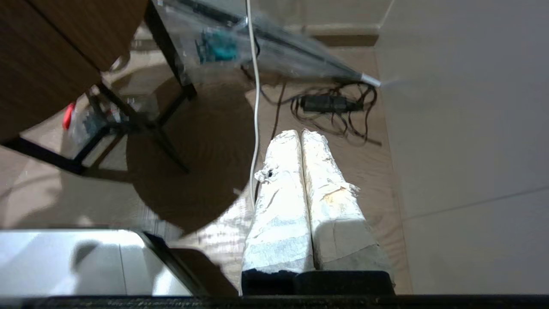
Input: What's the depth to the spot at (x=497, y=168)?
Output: 398 mm.
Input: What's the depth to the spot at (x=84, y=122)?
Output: 742 mm.
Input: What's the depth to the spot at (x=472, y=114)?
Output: 446 mm.
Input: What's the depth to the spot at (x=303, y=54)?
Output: 745 mm.
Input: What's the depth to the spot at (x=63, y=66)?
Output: 254 mm.
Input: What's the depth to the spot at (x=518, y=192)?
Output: 367 mm.
